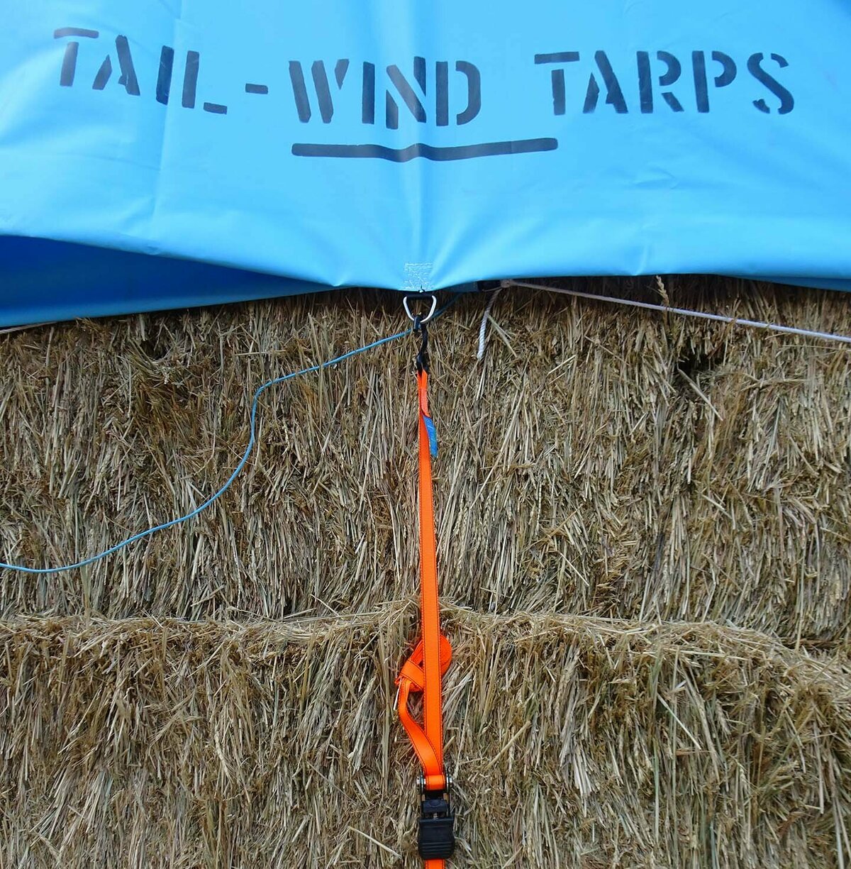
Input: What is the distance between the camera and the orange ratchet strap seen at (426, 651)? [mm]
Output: 1397
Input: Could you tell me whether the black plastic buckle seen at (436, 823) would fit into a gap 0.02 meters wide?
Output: no
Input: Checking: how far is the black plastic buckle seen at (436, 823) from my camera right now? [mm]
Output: 1406
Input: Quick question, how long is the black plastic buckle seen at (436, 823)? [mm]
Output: 128
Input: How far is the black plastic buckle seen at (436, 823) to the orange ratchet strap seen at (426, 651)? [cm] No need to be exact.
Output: 27
